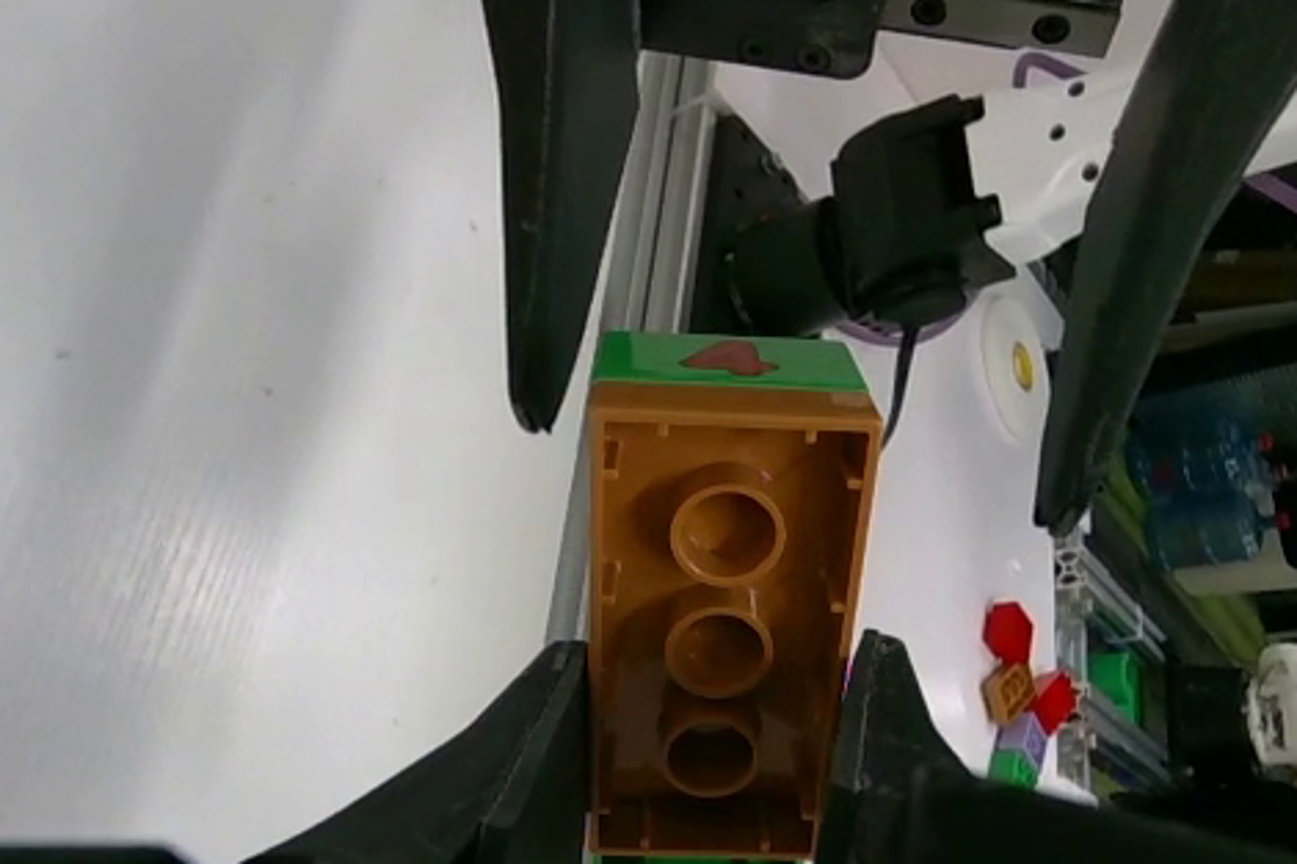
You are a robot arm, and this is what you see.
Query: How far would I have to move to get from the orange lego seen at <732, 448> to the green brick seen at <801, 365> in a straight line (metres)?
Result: 0.017
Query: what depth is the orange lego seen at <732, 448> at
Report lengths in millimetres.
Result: 124
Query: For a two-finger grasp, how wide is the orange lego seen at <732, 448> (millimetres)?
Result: 31
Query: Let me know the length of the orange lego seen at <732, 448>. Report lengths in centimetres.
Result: 6.8
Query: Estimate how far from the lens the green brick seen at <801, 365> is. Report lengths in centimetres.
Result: 13.4
